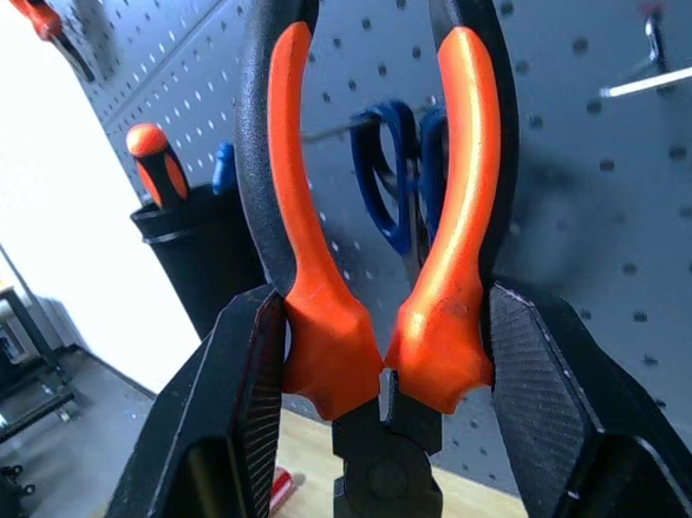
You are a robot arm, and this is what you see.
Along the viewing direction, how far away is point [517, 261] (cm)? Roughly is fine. About 28 cm.
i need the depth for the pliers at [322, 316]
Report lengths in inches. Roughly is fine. About 3 in.
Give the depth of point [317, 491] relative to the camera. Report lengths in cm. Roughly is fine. About 43 cm.
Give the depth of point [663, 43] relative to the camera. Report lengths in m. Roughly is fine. About 0.19 m.
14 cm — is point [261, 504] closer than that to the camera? Yes.
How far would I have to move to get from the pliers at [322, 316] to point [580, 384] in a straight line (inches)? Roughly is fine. About 2 in.
